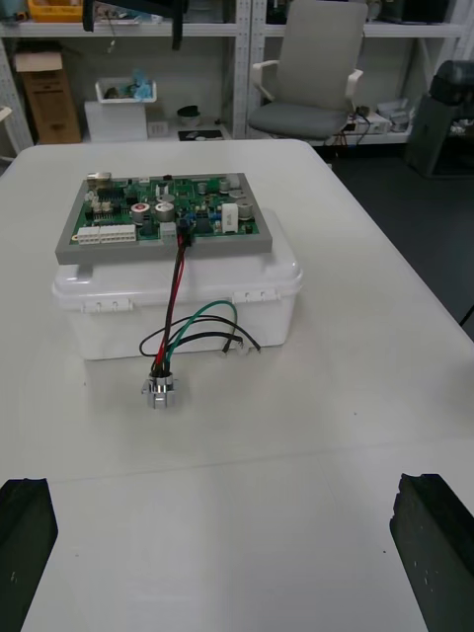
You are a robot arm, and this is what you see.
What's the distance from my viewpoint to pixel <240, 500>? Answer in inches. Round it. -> 13
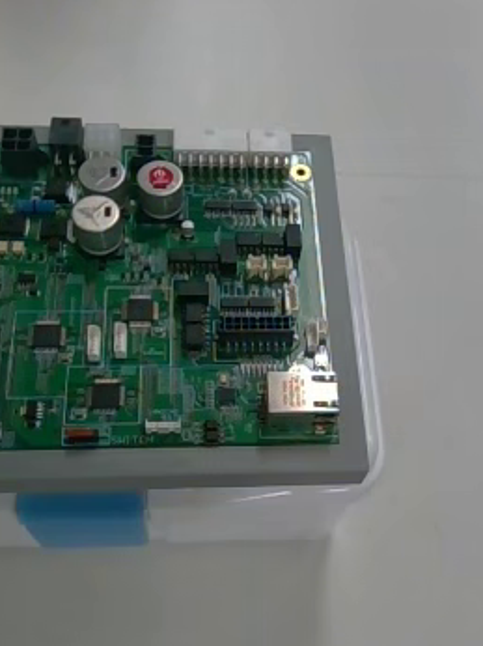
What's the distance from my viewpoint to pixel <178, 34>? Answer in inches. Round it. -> 24
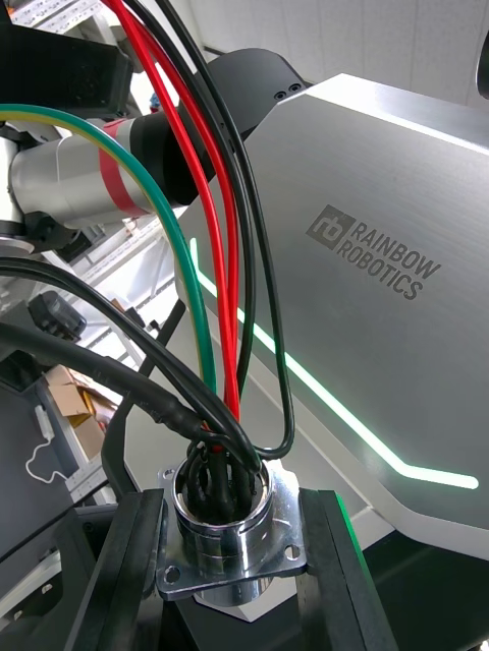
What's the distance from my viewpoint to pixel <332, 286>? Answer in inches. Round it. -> 7
